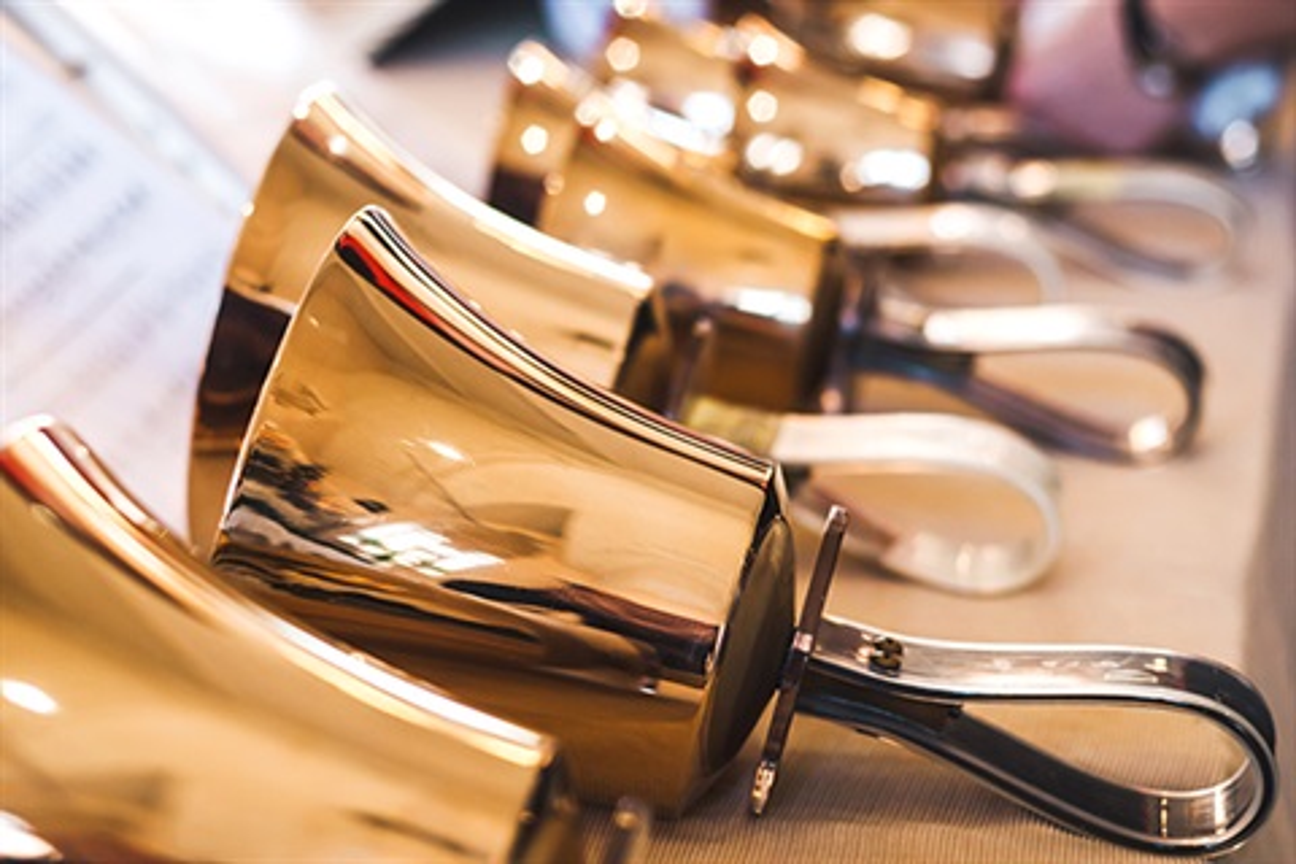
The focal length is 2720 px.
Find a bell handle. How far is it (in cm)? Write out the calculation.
Location: (1057, 679)
Edges: (808, 662), (1273, 781)
Apparent size = sqrt((1273 - 808)^2 + (781 - 662)^2) = 480 px
True size ≈ 12.7 cm
Depth = focal length * true size / apparent size = 2720 * 12.7 / 480 = 72.0 cm
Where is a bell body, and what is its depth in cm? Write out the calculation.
Location: (511, 530)
Edges: (279, 363), (760, 708)
Apparent size = sqrt((760 - 279)^2 + (708 - 363)^2) = 592 px
True size ≈ 14.5 cm
Depth = focal length * true size / apparent size = 2720 * 14.5 / 592 = 66.6 cm
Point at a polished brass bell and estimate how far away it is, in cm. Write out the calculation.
Location: (595, 346)
Edges: (247, 225), (1057, 517)
Apparent size = sqrt((1057 - 247)^2 + (517 - 225)^2) = 861 px
True size ≈ 24.2 cm
Depth = focal length * true size / apparent size = 2720 * 24.2 / 861 = 76.5 cm
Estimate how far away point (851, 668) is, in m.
0.711
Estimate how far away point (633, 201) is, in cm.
86.6
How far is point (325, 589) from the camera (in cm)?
66.4
